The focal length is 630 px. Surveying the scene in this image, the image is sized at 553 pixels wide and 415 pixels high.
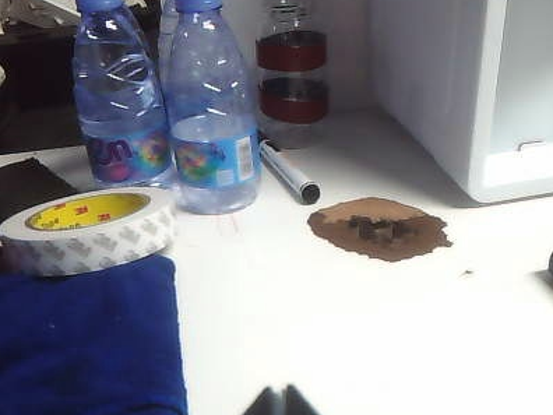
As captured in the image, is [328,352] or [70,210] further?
[70,210]

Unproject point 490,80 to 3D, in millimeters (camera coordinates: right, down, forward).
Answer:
(145, -86, 436)

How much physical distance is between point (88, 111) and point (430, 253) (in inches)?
10.97

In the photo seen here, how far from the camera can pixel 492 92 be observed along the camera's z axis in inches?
17.35

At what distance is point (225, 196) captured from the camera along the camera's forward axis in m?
0.50

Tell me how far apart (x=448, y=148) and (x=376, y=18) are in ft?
0.63

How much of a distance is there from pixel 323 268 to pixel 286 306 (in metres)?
0.05

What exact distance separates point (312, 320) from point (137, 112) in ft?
0.72

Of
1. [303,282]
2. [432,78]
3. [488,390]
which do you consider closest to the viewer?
[488,390]

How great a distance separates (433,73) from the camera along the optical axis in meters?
0.51

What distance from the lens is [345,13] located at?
0.63 metres

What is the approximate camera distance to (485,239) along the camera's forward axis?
43.6 centimetres

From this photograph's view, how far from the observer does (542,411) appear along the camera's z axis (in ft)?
0.98

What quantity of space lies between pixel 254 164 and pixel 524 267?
0.702 feet

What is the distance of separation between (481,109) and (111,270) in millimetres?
273

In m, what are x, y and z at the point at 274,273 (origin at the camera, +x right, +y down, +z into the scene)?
(-0.001, 0.044, 0.422)

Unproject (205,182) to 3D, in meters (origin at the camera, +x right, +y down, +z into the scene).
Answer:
(-0.054, -0.019, 0.489)

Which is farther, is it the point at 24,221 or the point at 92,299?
the point at 24,221

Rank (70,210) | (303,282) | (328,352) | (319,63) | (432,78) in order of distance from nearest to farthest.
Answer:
(328,352), (303,282), (70,210), (432,78), (319,63)

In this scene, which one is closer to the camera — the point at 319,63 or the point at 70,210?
the point at 70,210

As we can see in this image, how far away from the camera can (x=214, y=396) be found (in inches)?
12.90

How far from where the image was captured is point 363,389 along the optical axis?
32.2 cm

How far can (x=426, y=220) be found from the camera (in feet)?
1.53
